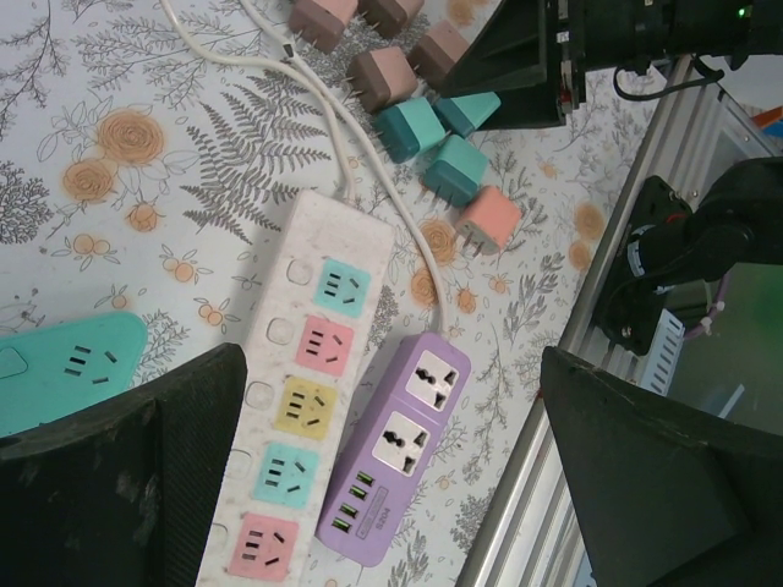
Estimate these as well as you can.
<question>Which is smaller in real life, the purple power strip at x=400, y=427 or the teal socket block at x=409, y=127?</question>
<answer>the teal socket block</answer>
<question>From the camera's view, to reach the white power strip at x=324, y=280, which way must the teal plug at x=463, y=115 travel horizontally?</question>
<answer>left</answer>
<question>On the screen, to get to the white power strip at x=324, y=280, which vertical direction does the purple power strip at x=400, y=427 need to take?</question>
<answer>up</answer>
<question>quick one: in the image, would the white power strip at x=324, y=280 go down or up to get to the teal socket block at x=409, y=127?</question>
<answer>up</answer>
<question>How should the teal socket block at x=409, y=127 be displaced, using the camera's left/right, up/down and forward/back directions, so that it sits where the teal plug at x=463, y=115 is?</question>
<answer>right by 0.046 m, up by 0.016 m and forward by 0.015 m</answer>
